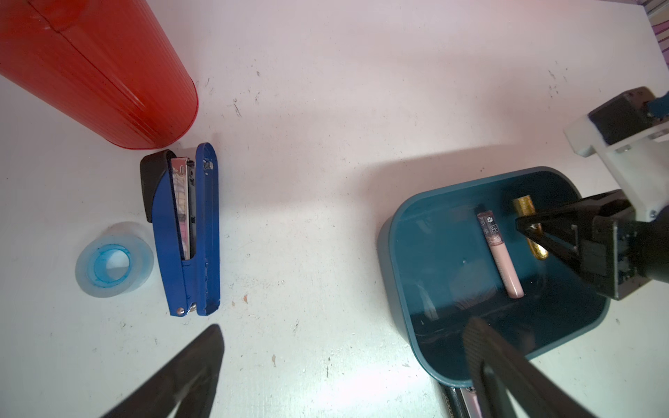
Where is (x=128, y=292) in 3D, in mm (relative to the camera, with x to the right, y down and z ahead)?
(-193, 76, 218)

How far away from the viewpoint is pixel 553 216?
252 millimetres

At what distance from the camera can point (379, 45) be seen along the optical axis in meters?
0.329

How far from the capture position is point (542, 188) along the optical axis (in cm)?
28.7

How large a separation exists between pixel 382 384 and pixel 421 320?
2.96 inches

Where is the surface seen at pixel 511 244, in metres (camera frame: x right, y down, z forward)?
(0.235, 0.048, 0.310)

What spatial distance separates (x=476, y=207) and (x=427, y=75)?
189 millimetres

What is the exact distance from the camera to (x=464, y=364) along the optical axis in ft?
0.730

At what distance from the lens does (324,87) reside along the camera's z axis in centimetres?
30.0

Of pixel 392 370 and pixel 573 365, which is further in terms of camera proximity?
pixel 573 365

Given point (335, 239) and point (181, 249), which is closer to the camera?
point (181, 249)

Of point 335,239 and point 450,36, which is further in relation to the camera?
point 450,36

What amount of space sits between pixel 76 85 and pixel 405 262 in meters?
0.315

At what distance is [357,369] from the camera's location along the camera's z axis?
24.7 cm

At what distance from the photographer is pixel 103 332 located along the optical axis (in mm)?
212

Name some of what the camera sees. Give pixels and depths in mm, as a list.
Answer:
- slim pale pink lip-gloss tube (499, 253): 293 mm

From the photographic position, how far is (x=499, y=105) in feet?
1.159

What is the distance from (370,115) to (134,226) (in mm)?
288
